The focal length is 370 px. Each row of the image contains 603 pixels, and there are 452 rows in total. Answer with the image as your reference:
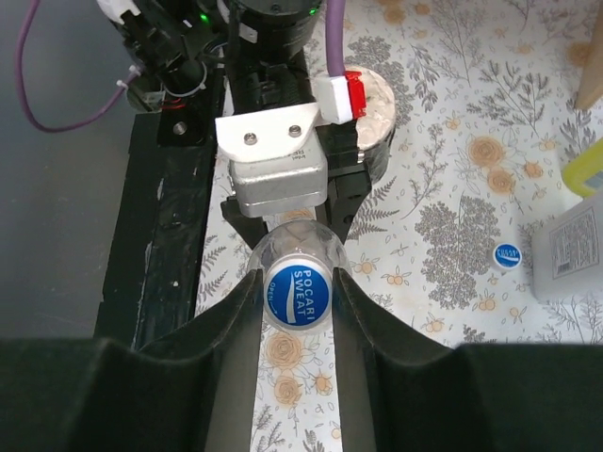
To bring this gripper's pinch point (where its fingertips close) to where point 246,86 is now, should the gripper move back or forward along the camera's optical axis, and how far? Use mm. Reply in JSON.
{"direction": "forward", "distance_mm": 93}

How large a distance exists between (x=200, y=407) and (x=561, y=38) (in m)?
0.60

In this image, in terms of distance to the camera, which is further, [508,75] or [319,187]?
[508,75]

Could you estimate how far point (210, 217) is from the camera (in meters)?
0.46

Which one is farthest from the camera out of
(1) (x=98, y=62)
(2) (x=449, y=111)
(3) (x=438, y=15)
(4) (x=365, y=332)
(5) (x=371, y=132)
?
(1) (x=98, y=62)

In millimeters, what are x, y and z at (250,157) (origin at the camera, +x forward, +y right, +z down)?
(157, -22, -31)

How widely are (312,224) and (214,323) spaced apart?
0.11 metres

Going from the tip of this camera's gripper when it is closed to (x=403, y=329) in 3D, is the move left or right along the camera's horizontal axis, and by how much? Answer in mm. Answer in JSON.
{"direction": "right", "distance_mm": 24}

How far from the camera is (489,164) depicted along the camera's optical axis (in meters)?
0.43

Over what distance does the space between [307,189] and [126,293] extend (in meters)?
0.37

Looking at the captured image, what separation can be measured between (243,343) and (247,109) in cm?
20.0

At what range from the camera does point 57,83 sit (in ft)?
1.89

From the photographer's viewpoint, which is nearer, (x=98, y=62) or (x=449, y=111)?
(x=449, y=111)

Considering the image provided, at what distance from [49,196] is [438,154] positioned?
1.725ft

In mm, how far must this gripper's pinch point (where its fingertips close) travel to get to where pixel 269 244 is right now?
30

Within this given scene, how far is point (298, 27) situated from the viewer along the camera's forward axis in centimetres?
18.6

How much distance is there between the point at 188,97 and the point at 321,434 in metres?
0.45

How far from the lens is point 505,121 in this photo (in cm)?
44.2

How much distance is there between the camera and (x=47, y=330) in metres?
0.46

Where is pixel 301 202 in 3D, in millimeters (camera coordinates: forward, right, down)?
(169, 0, -12)

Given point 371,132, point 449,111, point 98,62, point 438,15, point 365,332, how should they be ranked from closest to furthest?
point 365,332, point 371,132, point 449,111, point 438,15, point 98,62

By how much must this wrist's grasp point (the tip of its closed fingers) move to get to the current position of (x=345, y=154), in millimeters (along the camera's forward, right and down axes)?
(14, 21, -52)

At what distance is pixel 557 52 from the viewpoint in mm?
460

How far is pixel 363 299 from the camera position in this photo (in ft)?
0.35

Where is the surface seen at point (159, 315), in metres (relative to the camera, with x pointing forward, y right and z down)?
(0.438, -0.169, 0.102)

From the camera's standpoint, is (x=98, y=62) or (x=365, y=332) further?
(x=98, y=62)

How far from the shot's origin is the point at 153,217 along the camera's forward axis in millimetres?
476
